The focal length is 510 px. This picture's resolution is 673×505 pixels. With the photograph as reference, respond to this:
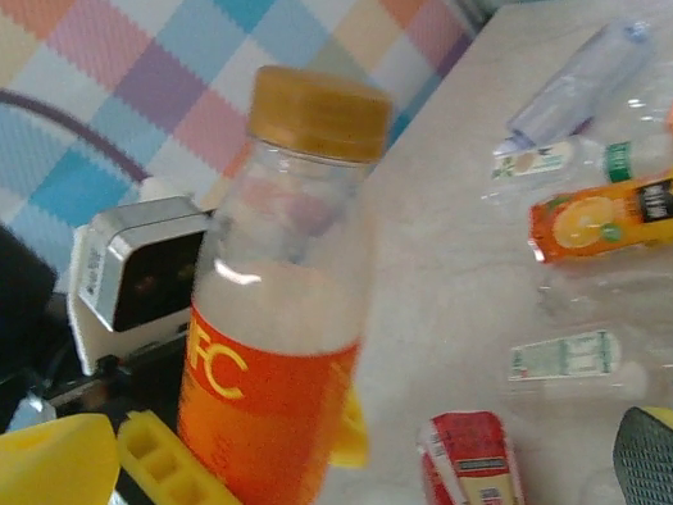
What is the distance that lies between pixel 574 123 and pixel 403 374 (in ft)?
1.026

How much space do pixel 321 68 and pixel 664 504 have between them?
741 millimetres

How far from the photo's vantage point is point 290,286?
0.460ft

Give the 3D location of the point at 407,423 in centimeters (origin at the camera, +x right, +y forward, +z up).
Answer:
(6.7, 47.6, -16.2)

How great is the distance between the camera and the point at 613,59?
49.2 cm

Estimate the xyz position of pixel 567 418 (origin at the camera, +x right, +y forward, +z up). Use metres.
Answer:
(0.175, 0.373, -0.126)

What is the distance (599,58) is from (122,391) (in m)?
0.521

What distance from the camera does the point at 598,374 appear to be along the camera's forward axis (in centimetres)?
31.7

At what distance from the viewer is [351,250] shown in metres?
0.145

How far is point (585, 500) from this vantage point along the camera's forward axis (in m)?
0.336

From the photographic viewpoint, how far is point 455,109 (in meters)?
0.694

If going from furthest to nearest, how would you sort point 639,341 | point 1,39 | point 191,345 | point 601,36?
point 1,39 > point 601,36 > point 639,341 > point 191,345

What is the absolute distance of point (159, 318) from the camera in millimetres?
201

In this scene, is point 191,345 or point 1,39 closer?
point 191,345

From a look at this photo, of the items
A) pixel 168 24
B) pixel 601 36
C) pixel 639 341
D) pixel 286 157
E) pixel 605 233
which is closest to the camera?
pixel 286 157

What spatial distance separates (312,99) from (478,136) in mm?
545

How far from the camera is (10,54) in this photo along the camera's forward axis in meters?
0.582

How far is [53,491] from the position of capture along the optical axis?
0.078 meters

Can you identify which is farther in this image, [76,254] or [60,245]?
[60,245]

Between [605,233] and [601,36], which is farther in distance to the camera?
[601,36]

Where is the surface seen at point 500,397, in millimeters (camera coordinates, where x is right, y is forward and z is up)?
(139, 421, -123)

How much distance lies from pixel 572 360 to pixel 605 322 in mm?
35

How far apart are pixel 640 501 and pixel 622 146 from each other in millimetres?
394
